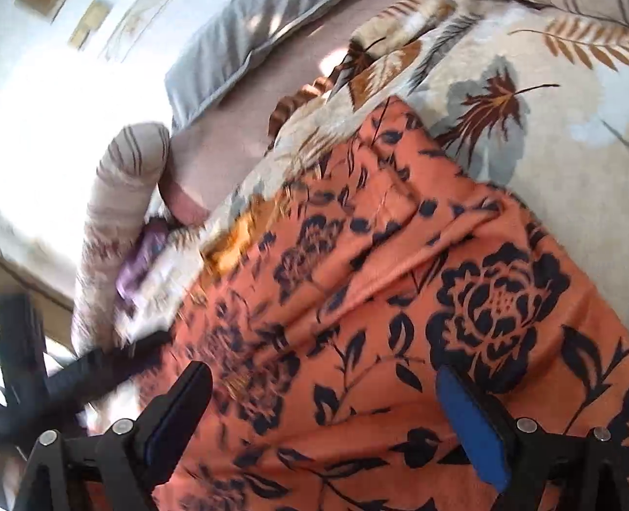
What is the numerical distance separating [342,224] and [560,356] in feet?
0.565

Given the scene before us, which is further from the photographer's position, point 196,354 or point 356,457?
point 196,354

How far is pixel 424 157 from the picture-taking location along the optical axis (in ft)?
0.626

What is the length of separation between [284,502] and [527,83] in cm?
33.6

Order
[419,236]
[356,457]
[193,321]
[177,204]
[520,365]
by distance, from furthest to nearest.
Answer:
[177,204], [193,321], [419,236], [356,457], [520,365]

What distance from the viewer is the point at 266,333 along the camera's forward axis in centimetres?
21.9

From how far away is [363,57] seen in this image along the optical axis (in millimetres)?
403

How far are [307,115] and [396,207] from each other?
0.364m

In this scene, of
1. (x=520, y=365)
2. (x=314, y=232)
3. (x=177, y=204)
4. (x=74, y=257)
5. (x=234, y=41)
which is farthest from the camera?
(x=74, y=257)

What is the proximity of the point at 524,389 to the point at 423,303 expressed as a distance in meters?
0.072

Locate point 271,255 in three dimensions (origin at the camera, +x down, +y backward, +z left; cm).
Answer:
(0.0, -28.0, 4.0)

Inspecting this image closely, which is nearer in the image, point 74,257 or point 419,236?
point 419,236

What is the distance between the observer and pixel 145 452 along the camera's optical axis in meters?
0.059

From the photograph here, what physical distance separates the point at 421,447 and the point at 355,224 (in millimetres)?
153

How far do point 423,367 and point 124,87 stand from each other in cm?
100.3

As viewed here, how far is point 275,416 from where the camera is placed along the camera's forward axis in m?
0.180

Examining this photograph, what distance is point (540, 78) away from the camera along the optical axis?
6.31 inches

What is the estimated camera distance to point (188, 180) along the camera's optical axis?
23.78 inches

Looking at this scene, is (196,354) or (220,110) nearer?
(196,354)

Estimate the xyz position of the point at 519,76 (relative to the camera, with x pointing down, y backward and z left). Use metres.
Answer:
(-0.159, -0.178, -0.173)

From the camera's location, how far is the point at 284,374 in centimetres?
19.5

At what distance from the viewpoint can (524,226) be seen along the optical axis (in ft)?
0.391

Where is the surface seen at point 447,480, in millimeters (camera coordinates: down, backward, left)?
(88, -85, -52)
